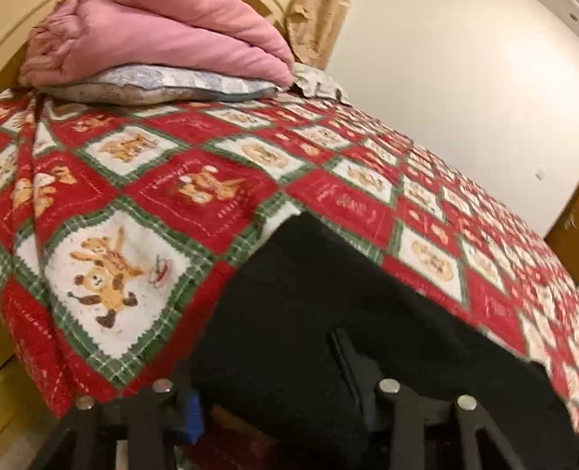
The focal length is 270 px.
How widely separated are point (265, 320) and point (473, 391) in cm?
13.2

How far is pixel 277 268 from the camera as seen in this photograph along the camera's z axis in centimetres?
13.9

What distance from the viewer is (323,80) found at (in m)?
0.96

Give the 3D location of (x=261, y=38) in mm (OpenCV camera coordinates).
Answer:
(-48, -400, 440)

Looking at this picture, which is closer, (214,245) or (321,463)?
(321,463)

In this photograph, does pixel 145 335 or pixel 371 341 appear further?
pixel 371 341

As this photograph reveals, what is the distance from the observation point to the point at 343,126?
0.58 m

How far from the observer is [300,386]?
9.2 centimetres

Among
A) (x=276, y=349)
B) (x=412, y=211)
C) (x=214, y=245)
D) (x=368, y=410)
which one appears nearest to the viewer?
(x=368, y=410)

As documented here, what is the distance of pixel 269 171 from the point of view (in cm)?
24.0

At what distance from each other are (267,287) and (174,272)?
2.04 inches

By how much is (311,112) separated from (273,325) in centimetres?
59.0

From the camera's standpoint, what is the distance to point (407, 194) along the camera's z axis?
37.0 cm

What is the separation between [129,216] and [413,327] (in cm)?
18.4

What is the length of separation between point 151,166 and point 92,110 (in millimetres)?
195

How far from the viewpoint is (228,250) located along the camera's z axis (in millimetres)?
155

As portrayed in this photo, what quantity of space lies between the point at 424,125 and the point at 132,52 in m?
2.16

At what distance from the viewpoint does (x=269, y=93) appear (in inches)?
22.35

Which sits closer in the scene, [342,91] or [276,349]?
[276,349]

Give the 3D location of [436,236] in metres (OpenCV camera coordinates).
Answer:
(0.172, -0.002, 0.286)

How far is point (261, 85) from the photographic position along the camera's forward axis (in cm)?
52.5

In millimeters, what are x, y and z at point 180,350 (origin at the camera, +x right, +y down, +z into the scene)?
(-49, 51, 106)

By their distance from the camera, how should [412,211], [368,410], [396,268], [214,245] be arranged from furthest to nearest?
[412,211]
[396,268]
[214,245]
[368,410]
